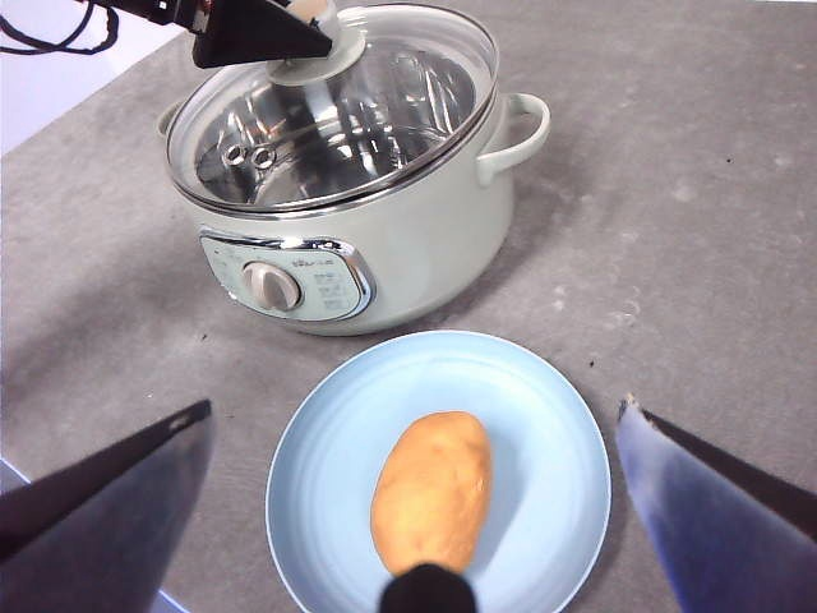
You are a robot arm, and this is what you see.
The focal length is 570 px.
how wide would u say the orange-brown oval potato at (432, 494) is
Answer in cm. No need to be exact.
6 centimeters
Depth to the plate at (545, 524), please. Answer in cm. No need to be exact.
33 centimeters
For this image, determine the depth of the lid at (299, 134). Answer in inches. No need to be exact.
19 inches
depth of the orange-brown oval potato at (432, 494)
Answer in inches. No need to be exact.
12 inches
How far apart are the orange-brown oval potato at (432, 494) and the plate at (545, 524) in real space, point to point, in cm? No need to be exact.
8 centimeters
